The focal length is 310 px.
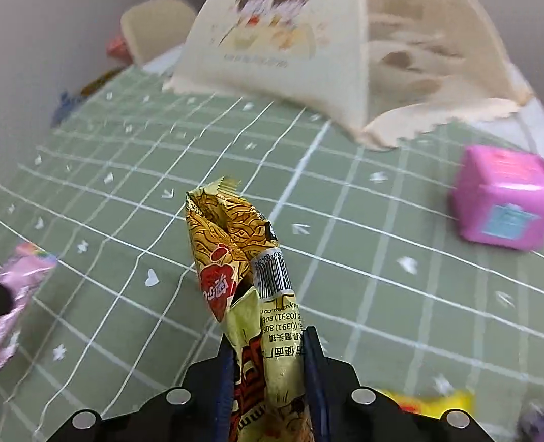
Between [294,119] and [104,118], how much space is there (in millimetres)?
317

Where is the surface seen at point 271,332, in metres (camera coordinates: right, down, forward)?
(0.000, 0.039, 0.104)

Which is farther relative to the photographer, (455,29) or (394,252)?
(455,29)

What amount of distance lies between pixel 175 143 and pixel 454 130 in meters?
0.378

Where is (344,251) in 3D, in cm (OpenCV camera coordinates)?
(6.1, 2.4, 25.8)

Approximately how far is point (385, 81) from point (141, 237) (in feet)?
1.182

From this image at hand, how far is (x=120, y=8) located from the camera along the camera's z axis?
67.83 inches

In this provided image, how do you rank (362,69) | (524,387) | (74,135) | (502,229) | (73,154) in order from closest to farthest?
(524,387)
(502,229)
(362,69)
(73,154)
(74,135)

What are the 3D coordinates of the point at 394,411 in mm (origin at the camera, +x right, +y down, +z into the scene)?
(32, 48, 66)

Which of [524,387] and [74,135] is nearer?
[524,387]

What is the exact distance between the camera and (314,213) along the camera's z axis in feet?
0.940

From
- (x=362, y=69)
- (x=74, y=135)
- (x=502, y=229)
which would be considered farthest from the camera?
(x=74, y=135)

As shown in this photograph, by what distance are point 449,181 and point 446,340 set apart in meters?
0.187

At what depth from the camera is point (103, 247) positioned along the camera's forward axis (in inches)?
10.90

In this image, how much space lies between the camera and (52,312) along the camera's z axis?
0.762ft

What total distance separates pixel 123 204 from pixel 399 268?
0.281 metres

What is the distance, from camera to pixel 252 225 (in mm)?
133

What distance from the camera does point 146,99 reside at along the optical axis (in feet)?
1.579

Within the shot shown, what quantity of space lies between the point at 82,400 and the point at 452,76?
1.975 feet

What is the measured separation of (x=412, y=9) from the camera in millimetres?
531

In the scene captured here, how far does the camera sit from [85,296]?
242 millimetres

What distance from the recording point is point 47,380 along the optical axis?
0.619 feet

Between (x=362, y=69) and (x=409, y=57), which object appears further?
(x=409, y=57)
